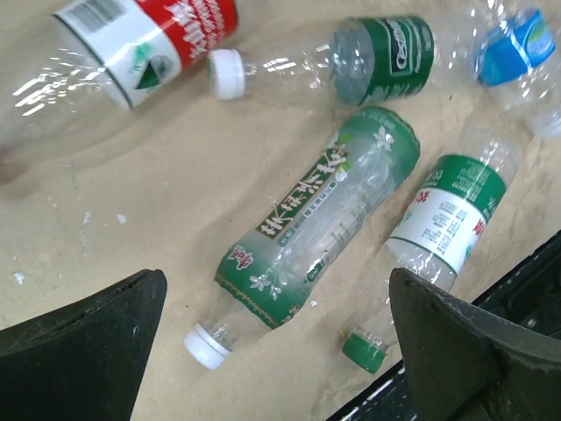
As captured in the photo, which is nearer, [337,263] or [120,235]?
[120,235]

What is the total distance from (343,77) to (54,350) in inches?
9.74

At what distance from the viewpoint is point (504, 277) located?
0.392m

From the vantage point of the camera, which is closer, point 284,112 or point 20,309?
point 20,309

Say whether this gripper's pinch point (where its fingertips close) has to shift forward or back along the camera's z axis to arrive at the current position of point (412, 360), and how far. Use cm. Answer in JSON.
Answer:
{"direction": "back", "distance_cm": 3.0}

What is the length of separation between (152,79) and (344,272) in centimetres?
21.1

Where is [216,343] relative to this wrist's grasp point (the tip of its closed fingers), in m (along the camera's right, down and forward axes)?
(-0.039, 0.060, 0.094)

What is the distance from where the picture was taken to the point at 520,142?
15.66 inches

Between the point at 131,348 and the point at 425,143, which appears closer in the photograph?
the point at 131,348

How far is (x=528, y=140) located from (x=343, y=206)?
282mm

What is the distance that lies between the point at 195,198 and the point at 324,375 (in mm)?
185

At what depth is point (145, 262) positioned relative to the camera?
27.3 cm

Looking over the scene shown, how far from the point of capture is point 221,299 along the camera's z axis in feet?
0.857

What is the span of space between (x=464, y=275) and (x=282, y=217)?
0.226 m

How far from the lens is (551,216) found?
416mm

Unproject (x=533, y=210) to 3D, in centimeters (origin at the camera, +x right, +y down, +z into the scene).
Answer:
(28.1, 0.1, 40.5)

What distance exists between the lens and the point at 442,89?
0.361 meters

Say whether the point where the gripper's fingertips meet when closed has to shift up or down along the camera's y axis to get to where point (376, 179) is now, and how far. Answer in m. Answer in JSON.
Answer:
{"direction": "up", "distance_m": 0.047}

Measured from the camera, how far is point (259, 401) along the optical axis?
30.2 centimetres

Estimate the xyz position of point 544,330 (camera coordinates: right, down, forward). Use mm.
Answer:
(290, 131, 398)

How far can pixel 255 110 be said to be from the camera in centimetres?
29.9

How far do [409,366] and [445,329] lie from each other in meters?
0.035

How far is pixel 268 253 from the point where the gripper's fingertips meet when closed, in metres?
0.093

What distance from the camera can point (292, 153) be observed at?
1.016 feet

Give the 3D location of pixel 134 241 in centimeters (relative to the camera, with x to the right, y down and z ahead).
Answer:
(-10.3, 2.2, 27.0)

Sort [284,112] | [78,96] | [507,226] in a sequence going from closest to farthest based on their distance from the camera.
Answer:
1. [78,96]
2. [284,112]
3. [507,226]

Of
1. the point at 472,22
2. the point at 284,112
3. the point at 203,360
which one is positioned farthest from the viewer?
the point at 472,22
